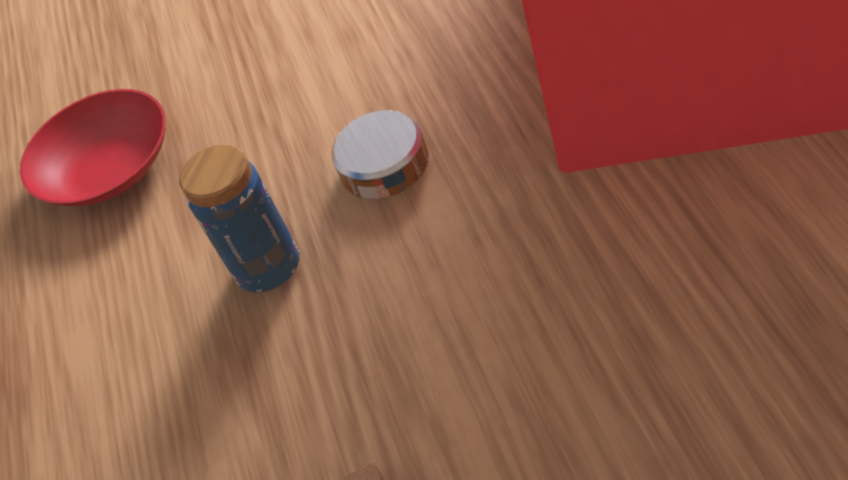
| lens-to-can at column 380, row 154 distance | 0.976 m |
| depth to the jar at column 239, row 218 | 0.878 m |
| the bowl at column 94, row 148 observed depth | 1.129 m |
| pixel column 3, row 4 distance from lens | 1.356 m |
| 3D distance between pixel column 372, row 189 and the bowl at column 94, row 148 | 0.334 m |
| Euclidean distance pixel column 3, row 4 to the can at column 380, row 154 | 0.650 m |
